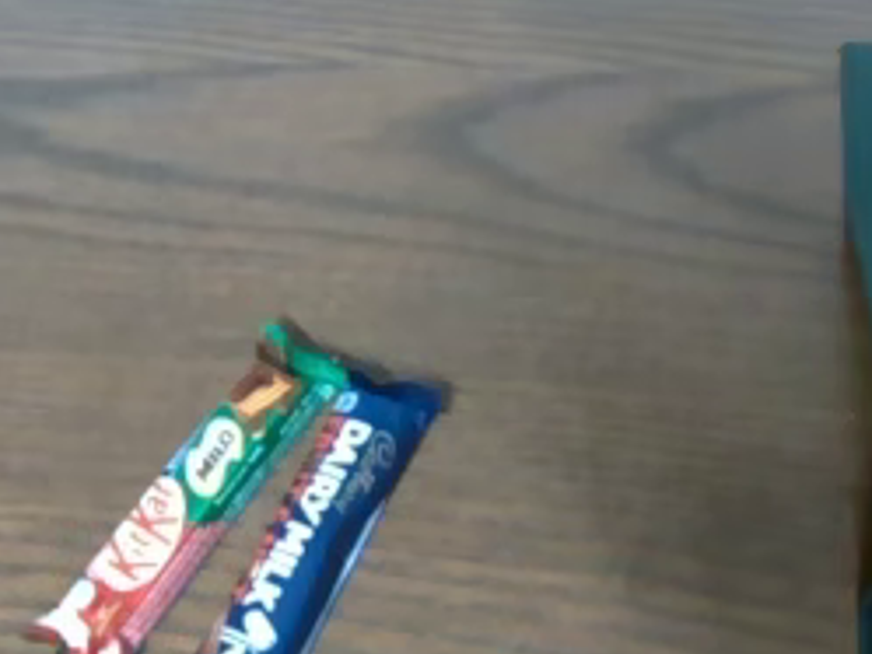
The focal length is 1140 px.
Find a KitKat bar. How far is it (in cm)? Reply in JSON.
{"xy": [159, 547], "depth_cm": 38.2}
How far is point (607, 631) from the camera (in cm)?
38.1
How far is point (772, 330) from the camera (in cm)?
42.1
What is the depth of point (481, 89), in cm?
47.4
